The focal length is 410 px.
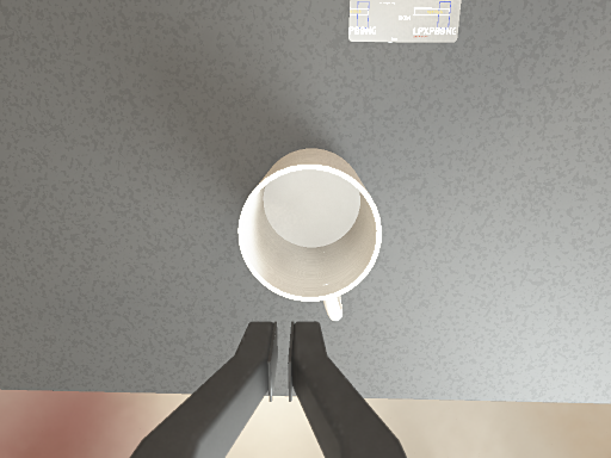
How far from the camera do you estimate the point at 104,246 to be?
38.6 cm

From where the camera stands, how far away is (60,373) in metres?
0.43

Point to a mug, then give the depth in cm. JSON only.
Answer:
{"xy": [310, 229], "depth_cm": 37.2}

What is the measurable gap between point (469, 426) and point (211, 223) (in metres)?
1.10

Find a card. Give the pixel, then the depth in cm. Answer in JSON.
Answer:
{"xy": [403, 20], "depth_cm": 32.6}

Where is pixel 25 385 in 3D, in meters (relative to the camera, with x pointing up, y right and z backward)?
(-0.163, -0.291, -0.432)

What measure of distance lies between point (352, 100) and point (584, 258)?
25.4cm

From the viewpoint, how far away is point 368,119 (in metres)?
0.35

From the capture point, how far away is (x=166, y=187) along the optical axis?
36.9cm

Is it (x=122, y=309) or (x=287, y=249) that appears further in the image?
(x=122, y=309)

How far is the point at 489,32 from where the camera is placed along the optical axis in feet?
1.07

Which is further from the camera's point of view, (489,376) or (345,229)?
(489,376)

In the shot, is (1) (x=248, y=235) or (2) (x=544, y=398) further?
(2) (x=544, y=398)

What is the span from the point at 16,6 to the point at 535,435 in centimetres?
142.7

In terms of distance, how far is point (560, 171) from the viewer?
1.168 feet

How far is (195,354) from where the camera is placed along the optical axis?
1.364ft

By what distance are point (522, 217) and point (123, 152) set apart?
1.167 feet

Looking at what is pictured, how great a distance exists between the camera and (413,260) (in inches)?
15.04

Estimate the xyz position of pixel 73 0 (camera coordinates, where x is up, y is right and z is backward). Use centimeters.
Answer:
(18.2, -18.4, -32.9)
